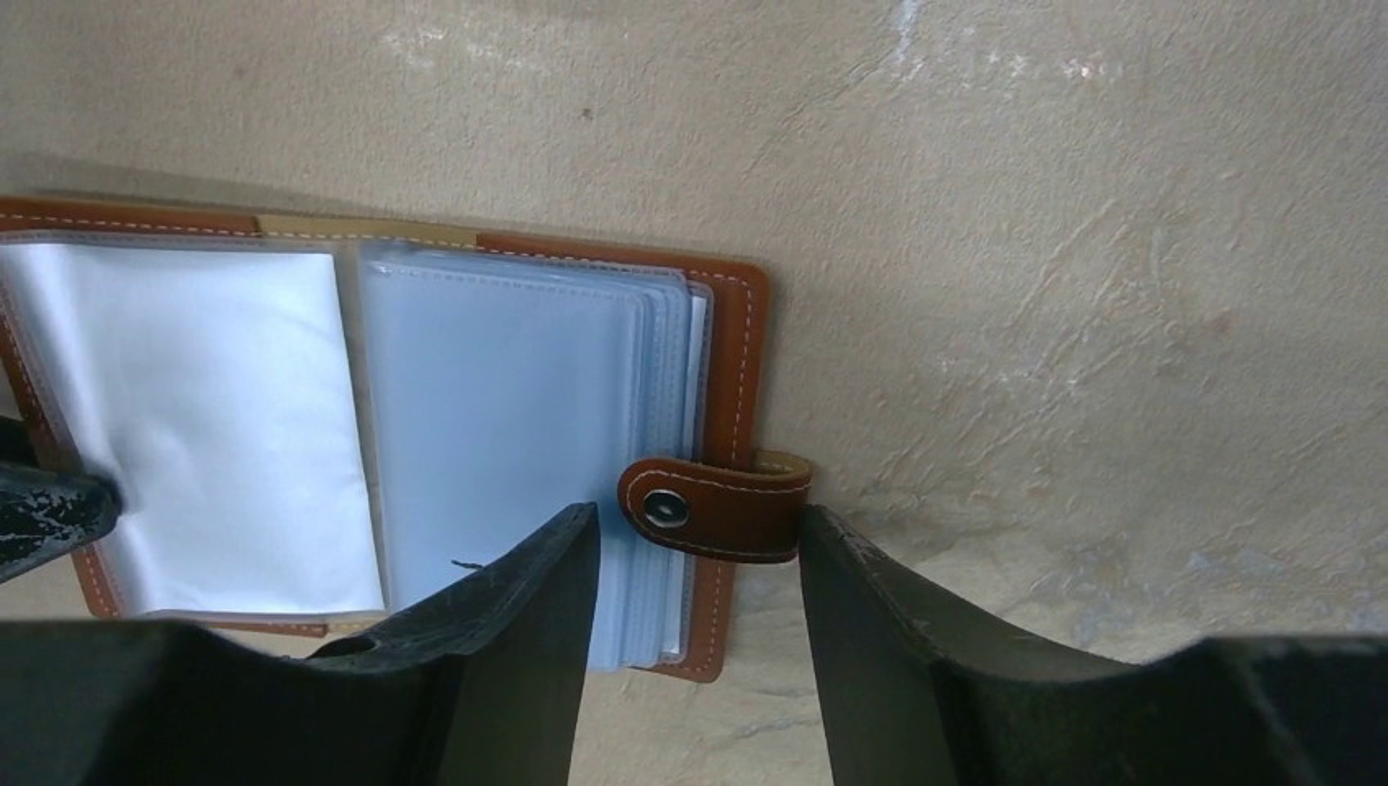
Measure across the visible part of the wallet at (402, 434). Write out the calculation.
True span ≈ 17.1 cm
Endpoints: (17, 393), (808, 478)
Apparent span = sqrt((808 - 17)^2 + (478 - 393)^2) = 796 px
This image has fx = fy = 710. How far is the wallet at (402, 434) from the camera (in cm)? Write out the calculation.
Distance from the camera = focal length * true span / apparent span = 710 * 17.1 / 796 = 15.3 cm
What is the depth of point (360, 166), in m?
0.14
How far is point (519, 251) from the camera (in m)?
0.14
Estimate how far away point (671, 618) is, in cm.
17.0
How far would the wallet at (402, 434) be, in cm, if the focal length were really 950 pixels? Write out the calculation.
Distance from the camera = focal length * true span / apparent span = 950 * 17.1 / 796 = 20.4 cm
